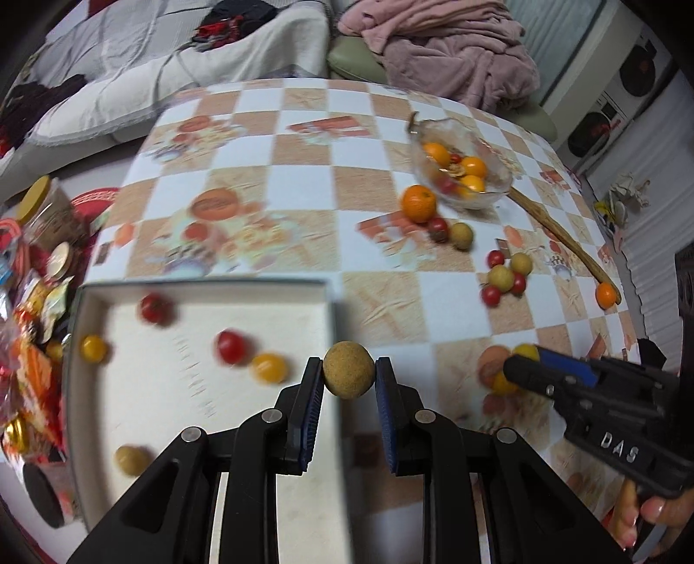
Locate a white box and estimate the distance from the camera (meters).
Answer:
(209, 285), 0.162 meters

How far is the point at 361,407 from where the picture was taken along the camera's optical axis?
0.178 m

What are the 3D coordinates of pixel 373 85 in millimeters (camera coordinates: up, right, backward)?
(349, 39, -341)

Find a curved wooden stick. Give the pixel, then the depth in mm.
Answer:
(558, 234), 288 mm

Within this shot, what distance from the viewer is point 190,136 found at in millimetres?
254

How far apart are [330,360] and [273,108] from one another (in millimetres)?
351

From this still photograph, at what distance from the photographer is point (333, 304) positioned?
204 mm

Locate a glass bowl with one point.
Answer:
(489, 197)

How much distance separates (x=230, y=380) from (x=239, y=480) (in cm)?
12.6

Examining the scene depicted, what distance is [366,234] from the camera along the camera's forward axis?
23.4 centimetres

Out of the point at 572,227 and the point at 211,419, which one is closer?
the point at 211,419

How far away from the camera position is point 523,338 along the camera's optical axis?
0.222 meters

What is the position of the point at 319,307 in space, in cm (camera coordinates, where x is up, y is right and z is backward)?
(-0.9, -2.3, -19.9)

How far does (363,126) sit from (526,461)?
1.207 ft

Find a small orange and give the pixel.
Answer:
(607, 294)

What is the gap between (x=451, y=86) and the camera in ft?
1.892

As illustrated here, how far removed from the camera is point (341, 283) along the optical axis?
0.693ft

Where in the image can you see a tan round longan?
(348, 377)

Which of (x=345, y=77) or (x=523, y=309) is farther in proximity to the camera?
(x=345, y=77)

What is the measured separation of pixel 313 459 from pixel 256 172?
26.1 cm

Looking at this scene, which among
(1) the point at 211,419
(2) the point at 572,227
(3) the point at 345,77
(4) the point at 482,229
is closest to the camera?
(1) the point at 211,419

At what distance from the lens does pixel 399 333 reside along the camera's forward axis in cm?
20.3
